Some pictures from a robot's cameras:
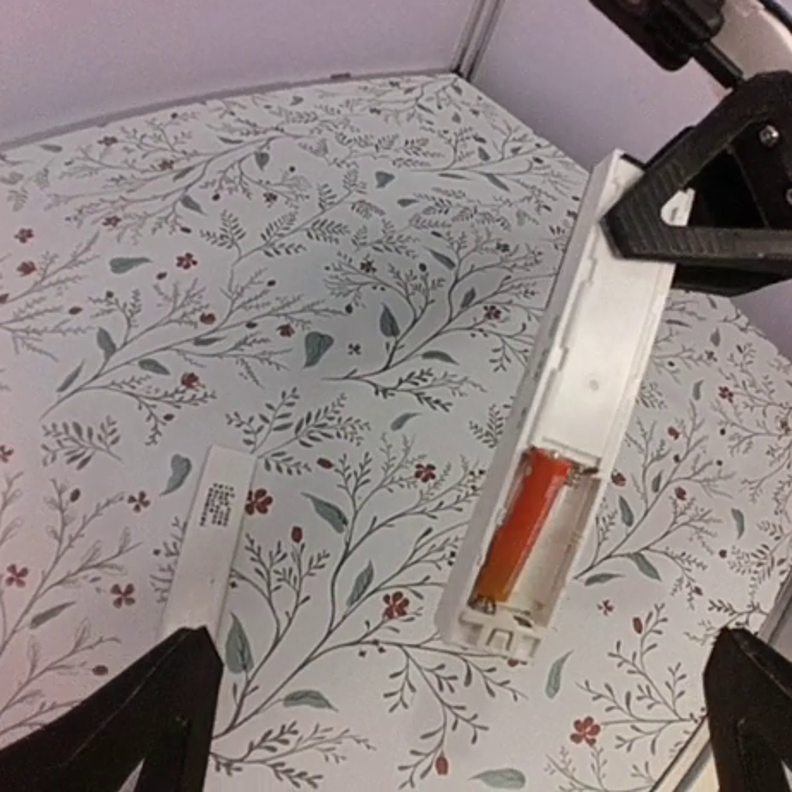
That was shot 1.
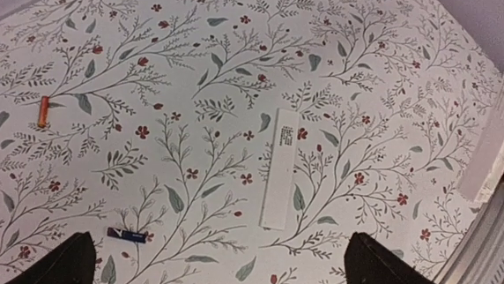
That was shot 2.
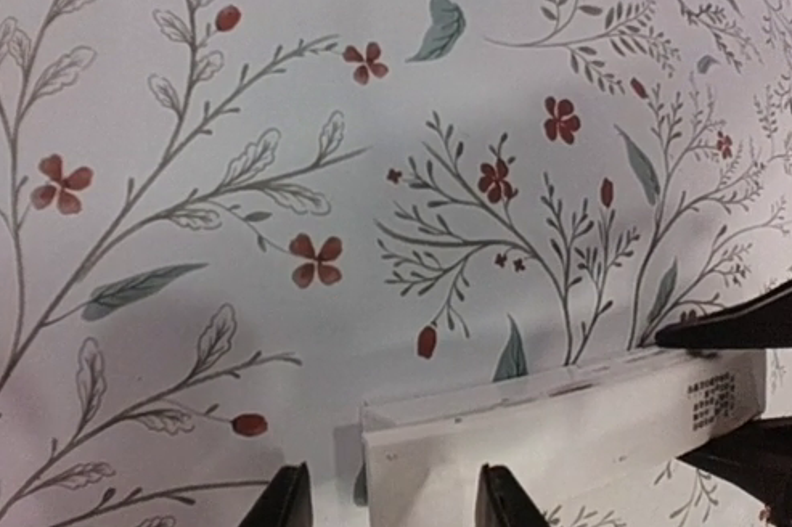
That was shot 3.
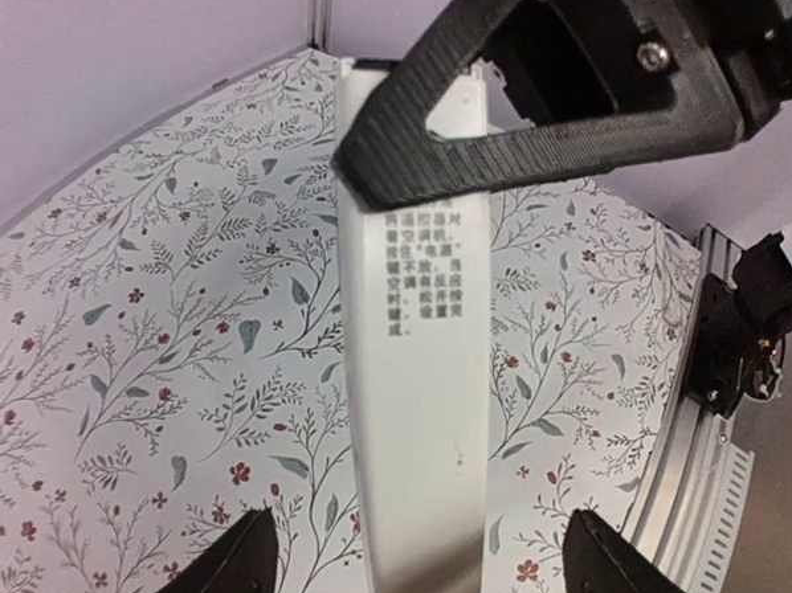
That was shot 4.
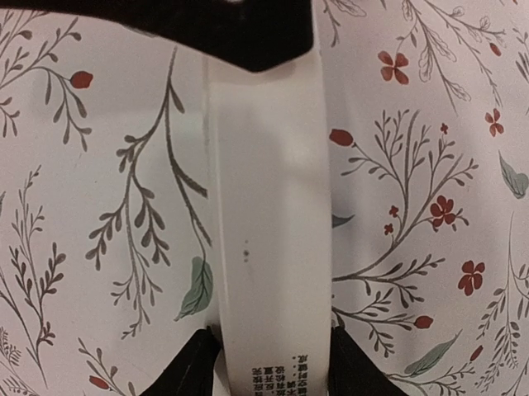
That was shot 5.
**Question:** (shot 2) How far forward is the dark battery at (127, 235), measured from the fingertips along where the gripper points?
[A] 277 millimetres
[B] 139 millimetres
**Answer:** [B] 139 millimetres

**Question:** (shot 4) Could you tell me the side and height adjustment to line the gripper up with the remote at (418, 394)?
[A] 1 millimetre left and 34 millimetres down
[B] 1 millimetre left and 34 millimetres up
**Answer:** [B] 1 millimetre left and 34 millimetres up

